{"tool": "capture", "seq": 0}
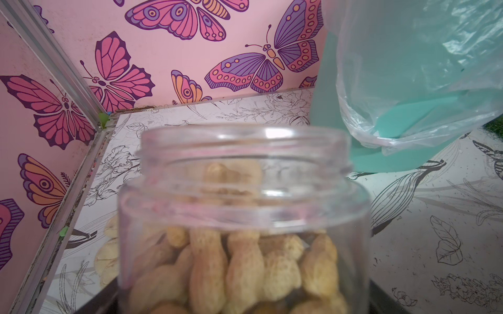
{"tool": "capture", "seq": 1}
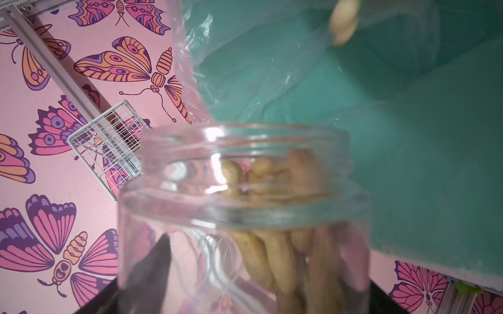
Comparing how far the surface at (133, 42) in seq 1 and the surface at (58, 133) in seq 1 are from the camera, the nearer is the surface at (58, 133) in seq 1.
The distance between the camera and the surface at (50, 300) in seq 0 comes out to 21.8cm.
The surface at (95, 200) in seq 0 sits 30.1cm from the camera.
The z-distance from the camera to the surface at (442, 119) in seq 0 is 19.7cm.
